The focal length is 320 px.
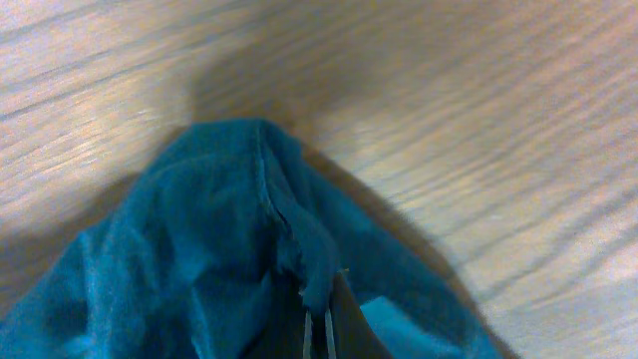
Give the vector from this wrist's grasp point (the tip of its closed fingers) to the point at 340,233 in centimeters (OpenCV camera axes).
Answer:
(1.2, -0.8, 6.1)

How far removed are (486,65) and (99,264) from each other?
20.1cm

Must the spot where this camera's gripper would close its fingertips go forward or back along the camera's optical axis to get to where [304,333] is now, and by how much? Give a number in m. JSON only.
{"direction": "back", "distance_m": 0.031}

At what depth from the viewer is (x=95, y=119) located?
15.3 cm

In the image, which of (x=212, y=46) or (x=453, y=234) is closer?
(x=212, y=46)

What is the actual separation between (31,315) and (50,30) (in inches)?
5.23

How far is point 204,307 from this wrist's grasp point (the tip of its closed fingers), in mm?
70

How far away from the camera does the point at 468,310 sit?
17.7 centimetres

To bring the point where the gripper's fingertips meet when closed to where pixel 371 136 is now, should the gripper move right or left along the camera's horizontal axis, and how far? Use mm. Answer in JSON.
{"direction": "right", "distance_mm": 27}

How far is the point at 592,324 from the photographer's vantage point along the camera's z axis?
180mm

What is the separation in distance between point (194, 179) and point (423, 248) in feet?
0.389

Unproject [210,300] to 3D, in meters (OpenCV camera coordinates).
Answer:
(-0.046, 0.054, 0.141)

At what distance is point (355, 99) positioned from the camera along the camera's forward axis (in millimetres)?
152

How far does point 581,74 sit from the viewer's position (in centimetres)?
14.9

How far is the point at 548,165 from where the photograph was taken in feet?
0.522

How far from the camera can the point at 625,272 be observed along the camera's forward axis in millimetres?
173

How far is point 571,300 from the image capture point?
0.177 m

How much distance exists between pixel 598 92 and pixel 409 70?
0.091 meters

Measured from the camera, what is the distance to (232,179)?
0.470ft

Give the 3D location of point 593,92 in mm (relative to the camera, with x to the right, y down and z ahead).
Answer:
(131, -40, 151)

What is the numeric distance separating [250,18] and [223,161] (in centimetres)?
6.5

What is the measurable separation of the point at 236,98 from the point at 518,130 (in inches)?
5.35

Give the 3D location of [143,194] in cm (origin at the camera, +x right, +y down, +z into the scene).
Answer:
(-7.7, 0.8, 14.4)

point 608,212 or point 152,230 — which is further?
point 608,212
